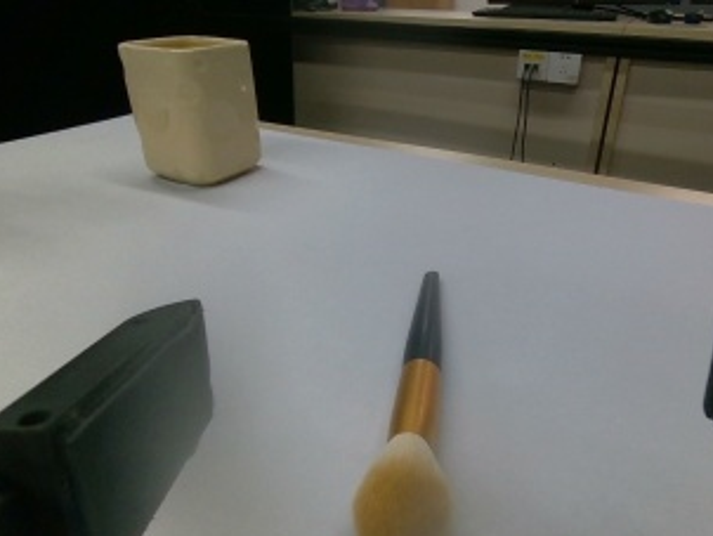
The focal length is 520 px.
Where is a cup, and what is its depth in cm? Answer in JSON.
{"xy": [190, 79], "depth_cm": 38.7}
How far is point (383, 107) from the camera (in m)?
1.62
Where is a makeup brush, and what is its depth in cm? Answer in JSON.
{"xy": [402, 506], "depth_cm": 14.9}
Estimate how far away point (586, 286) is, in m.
0.30
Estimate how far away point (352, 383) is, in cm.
22.3
